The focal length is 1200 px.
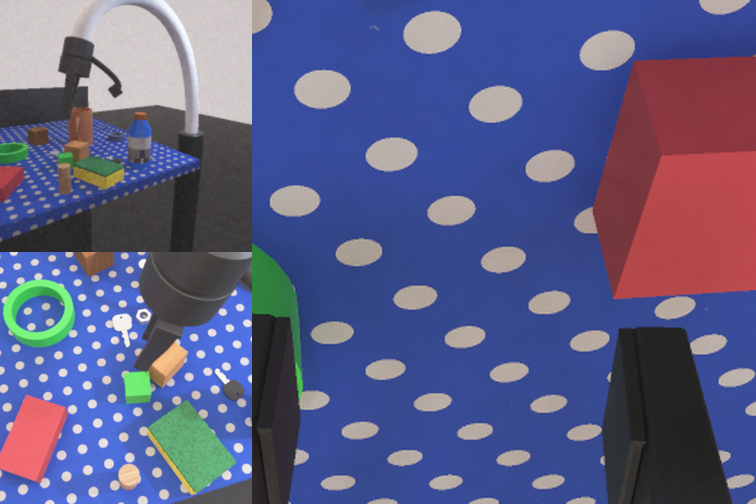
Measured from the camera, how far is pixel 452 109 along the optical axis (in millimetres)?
270

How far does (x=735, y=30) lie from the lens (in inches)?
10.36

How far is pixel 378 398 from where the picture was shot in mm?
375

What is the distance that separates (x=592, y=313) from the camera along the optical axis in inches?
13.86

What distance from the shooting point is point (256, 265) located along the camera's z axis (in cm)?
29.7

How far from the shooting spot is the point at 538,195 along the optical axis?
0.301 metres

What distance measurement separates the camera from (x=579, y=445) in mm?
424

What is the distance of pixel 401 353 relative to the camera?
13.97 inches

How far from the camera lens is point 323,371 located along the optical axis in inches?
14.05
